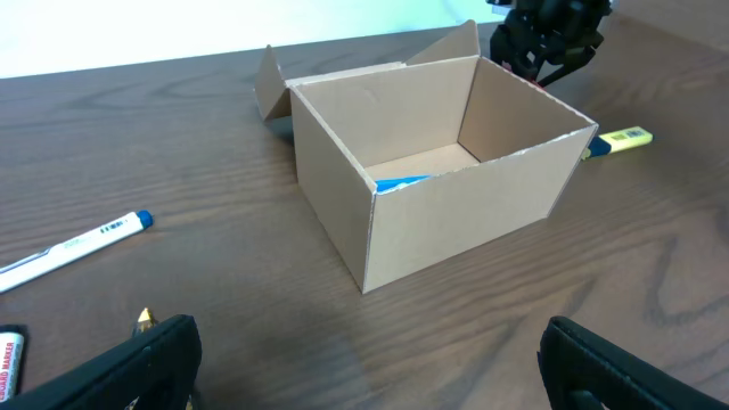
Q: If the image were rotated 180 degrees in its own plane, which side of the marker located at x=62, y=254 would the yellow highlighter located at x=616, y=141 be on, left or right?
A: Left
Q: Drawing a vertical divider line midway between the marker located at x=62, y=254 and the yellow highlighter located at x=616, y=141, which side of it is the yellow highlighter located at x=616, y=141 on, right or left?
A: Right
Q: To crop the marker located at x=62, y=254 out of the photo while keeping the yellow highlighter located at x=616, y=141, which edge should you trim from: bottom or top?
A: Bottom
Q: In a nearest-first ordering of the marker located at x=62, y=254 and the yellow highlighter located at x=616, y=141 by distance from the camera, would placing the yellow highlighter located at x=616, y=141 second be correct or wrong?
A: Correct
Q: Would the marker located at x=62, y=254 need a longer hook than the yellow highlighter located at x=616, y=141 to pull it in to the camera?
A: No
